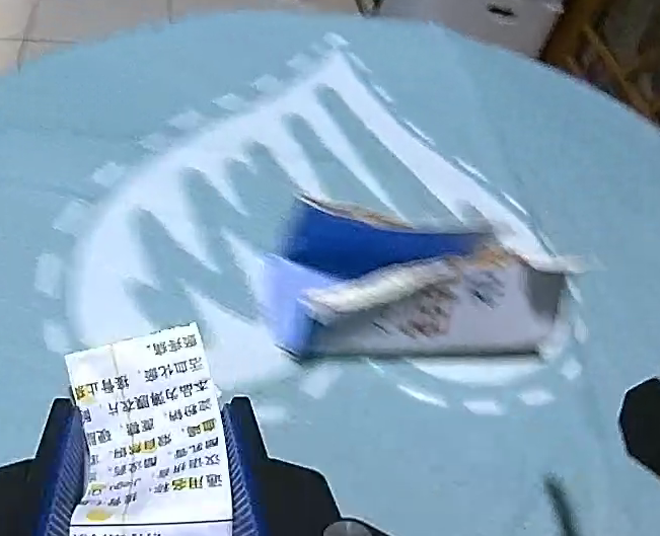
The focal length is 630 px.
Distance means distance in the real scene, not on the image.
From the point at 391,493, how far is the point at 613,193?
0.605ft

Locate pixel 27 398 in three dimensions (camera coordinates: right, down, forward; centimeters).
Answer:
(-6.7, 3.0, 12.7)

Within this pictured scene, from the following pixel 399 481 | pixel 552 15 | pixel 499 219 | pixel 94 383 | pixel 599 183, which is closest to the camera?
pixel 94 383

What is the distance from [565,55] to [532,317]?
51.34 inches

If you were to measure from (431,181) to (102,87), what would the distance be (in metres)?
0.118

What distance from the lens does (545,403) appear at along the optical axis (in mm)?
179

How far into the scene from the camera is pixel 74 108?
0.608ft

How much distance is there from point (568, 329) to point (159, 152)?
0.146m

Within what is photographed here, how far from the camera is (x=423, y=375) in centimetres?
16.9

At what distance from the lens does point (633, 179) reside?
10.85 inches

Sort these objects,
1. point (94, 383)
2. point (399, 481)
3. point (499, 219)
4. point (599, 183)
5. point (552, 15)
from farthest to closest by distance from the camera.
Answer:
point (552, 15) → point (599, 183) → point (499, 219) → point (399, 481) → point (94, 383)

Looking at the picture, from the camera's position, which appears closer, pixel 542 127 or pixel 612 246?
pixel 612 246

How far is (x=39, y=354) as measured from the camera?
0.135m

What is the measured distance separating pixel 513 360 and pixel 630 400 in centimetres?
5.3

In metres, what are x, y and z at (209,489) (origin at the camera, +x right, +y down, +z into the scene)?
(-0.021, 0.041, 0.109)

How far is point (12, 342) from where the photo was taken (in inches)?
5.26

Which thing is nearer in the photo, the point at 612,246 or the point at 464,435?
the point at 464,435

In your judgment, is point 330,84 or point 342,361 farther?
point 330,84

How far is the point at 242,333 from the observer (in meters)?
0.158

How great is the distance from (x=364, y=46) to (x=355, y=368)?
0.156 meters

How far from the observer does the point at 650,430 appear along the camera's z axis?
0.413 ft

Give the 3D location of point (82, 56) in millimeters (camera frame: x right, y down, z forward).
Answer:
(-86, -78, 202)

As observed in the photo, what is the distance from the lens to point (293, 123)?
0.214 m
